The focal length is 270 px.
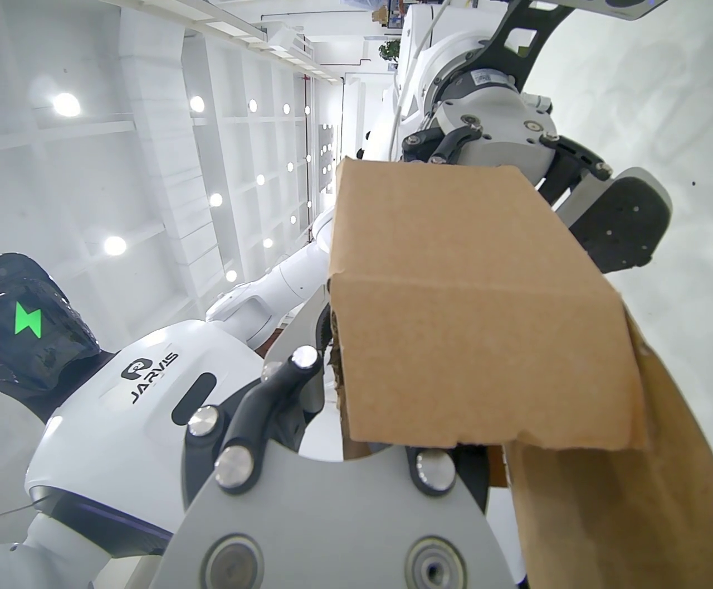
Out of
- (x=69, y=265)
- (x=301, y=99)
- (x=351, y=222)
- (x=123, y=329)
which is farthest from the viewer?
(x=301, y=99)

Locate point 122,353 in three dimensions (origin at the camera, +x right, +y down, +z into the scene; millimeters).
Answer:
(-322, 97, 347)

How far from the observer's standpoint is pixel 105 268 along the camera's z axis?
3559 millimetres

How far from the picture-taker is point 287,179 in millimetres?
6360

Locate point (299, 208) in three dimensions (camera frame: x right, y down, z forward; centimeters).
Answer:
(-144.6, -198.3, 697.9)

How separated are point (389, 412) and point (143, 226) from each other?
5.325m

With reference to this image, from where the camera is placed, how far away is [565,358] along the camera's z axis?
57 millimetres

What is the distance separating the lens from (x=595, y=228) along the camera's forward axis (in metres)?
0.137

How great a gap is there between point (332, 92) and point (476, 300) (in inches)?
296.16

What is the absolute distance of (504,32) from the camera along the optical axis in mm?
150

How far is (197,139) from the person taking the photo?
4.339m

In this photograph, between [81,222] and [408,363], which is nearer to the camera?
[408,363]

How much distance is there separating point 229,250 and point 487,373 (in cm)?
562.8

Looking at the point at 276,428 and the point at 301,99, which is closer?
the point at 276,428

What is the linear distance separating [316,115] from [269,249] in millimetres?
3459

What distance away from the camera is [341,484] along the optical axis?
0.175ft

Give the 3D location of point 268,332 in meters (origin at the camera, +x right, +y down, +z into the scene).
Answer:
(-0.180, 0.103, 0.552)

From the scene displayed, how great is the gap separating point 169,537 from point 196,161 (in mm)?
5244

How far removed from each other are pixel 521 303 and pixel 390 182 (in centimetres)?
6.4

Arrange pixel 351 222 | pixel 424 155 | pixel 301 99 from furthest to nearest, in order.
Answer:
1. pixel 301 99
2. pixel 424 155
3. pixel 351 222

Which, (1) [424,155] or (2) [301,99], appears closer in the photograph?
(1) [424,155]

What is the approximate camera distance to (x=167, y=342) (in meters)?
0.354

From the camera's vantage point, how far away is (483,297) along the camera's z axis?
64 mm
